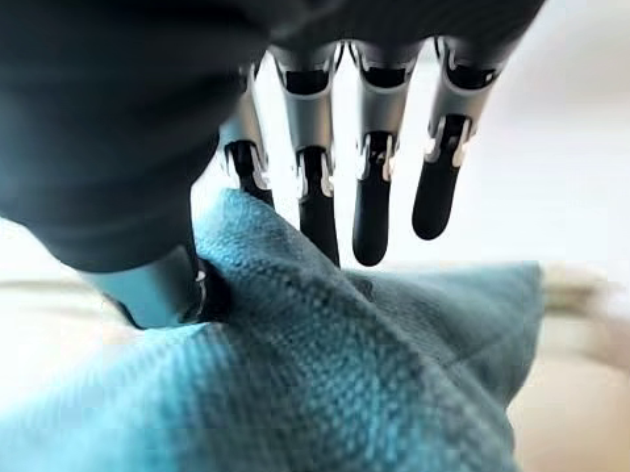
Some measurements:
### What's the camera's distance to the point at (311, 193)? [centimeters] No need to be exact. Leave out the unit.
16

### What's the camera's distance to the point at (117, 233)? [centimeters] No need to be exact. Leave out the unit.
7

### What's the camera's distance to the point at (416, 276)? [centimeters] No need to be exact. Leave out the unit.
18

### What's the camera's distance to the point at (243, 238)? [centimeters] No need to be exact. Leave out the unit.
11

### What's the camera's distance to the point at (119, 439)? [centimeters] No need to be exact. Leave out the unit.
7

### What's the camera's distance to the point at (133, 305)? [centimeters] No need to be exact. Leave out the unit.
8

